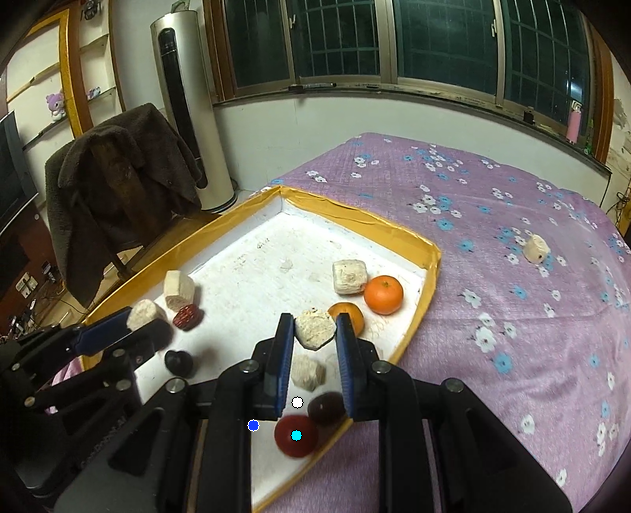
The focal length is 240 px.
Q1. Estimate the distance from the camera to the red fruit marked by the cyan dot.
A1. Depth: 4.6 inches.

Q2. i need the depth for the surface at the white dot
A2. Somewhere near 6.1 inches.

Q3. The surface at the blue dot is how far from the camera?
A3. That's 5.5 inches.

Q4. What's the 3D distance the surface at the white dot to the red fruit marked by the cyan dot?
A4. Around 1.5 inches.

